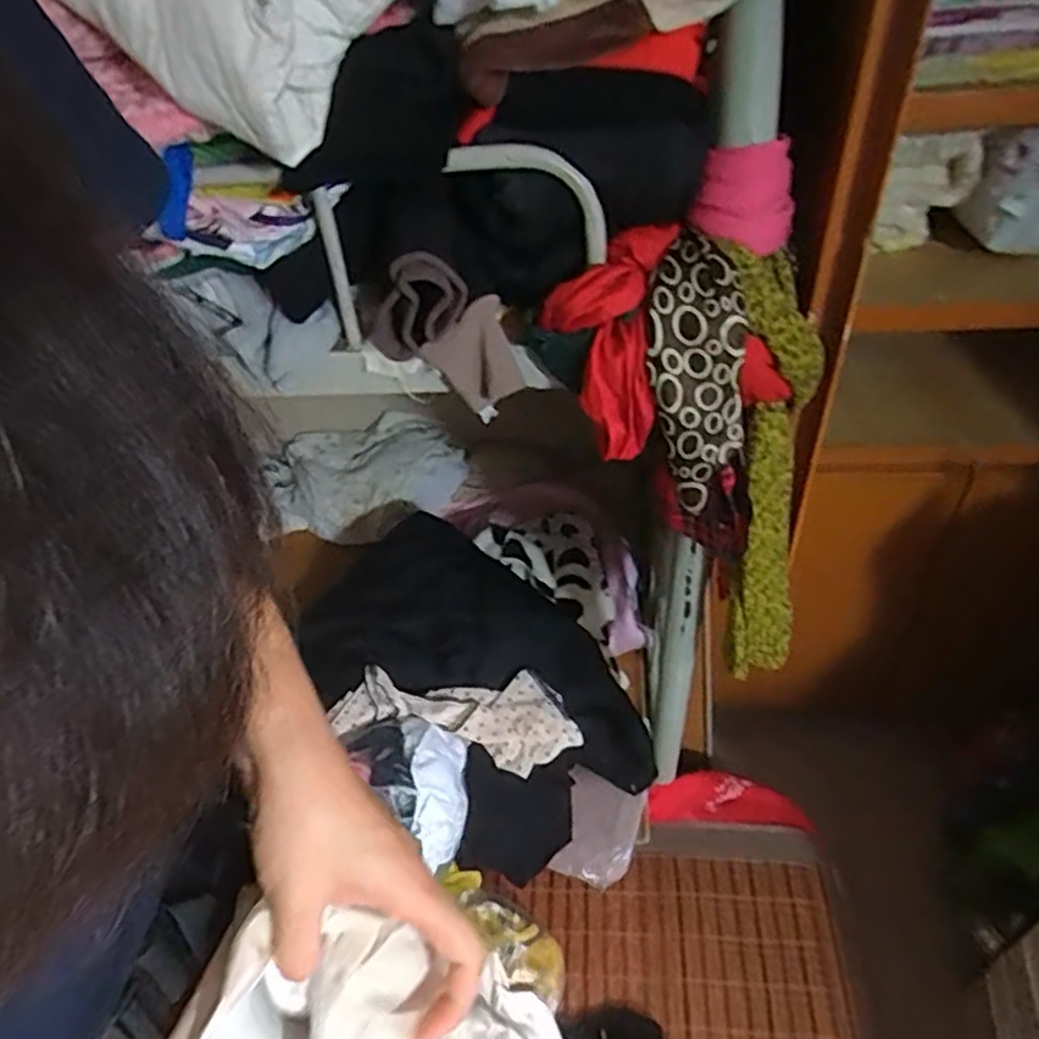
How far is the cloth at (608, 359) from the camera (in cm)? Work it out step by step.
Edge pixels: (639, 226), (609, 461)
Actual span ≈ 21.6 cm
Span in the image = √((639 − 609)² + (461 − 226)²) = 237 px
Focal length ≈ 740 px
Distance = focal length × actual span ÷ span in the image = 740 × 21.6 ÷ 237 = 67.4 cm
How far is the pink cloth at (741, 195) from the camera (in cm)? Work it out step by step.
Edge pixels: (759, 143), (759, 255)
Actual span ≈ 9.7 cm
Span in the image = 255 − 143 = 112 px
Distance = focal length × actual span ÷ span in the image = 740 × 9.7 ÷ 112 = 64.1 cm
